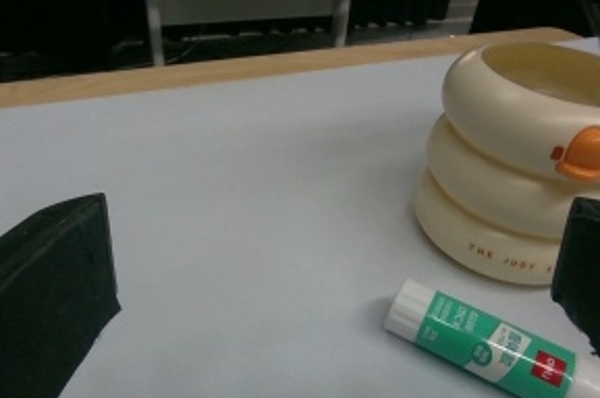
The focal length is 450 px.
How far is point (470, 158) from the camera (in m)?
0.212
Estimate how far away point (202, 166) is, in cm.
30.0
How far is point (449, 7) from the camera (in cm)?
270.8
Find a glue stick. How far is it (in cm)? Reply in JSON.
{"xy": [563, 382], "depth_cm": 16.9}
